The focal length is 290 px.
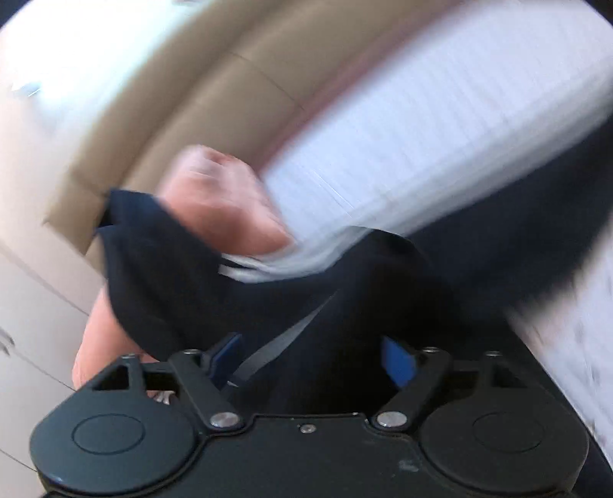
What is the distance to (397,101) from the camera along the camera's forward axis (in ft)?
1.683

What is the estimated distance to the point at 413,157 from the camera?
36.5 centimetres

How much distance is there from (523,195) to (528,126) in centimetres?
12.7

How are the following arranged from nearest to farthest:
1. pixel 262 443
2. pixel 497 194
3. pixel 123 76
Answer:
pixel 262 443, pixel 497 194, pixel 123 76

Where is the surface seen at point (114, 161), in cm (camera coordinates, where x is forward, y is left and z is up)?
(75.7, 67.5, 35.9)

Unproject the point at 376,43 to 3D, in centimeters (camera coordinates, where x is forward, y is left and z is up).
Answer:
(70.1, -21.6, 72.9)

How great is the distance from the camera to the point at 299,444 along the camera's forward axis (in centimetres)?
4.9

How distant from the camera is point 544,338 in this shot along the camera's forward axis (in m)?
0.138

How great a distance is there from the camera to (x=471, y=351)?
150 mm

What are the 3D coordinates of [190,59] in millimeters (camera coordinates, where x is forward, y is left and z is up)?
(662, 381, 653)

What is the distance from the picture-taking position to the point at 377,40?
69.5 centimetres

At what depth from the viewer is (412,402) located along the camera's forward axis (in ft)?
0.199

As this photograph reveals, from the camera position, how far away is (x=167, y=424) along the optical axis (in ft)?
0.162

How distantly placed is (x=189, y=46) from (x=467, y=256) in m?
0.961

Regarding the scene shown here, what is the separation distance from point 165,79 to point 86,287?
1.204 meters

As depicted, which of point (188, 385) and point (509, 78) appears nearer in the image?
point (188, 385)

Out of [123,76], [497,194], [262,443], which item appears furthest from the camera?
[123,76]

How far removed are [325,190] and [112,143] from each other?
2.584 ft

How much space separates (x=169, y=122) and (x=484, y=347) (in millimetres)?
970

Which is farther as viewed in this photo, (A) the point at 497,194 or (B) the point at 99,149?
(B) the point at 99,149

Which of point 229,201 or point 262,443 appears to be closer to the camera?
point 262,443

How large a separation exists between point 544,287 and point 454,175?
169 mm

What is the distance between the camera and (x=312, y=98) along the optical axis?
0.771m
